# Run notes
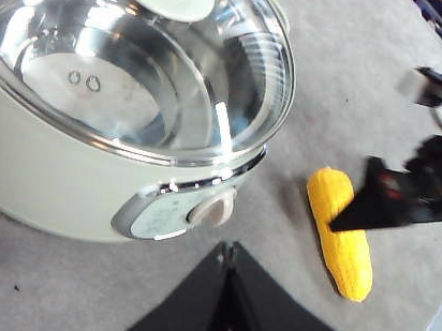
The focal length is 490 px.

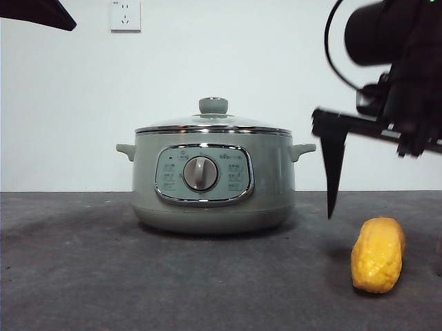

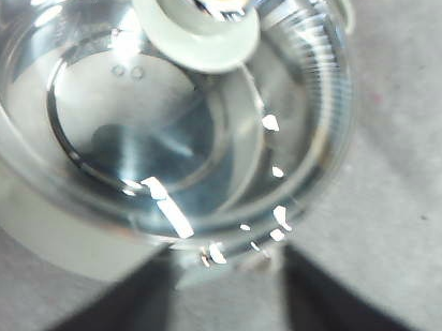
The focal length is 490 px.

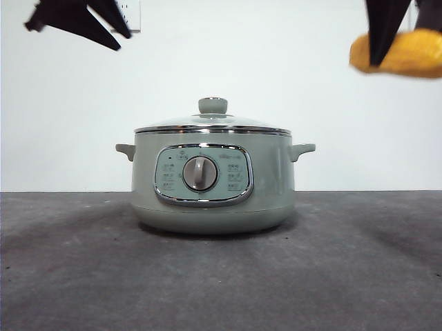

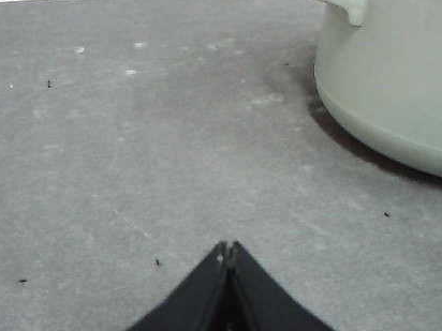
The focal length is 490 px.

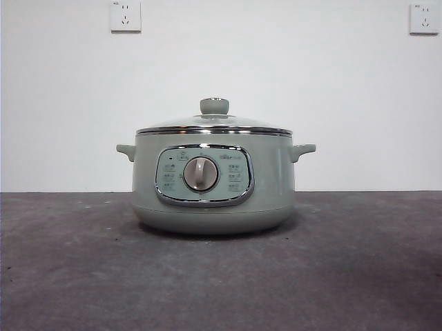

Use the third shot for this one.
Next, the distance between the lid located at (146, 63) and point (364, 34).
0.276 m
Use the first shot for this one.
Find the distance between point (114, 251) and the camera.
0.381 m
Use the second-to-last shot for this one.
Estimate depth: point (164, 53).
0.524 m
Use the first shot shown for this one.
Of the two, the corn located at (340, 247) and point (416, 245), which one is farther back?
point (416, 245)
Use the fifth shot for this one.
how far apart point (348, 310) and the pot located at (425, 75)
0.143 m
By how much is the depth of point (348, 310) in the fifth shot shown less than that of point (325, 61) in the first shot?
0.416 m
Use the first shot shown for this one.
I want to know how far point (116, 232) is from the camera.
0.333 m
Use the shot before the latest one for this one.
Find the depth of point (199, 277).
0.107 m
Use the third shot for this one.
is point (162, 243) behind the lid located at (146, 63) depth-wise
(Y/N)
N
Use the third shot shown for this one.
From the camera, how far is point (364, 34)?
0.548 m
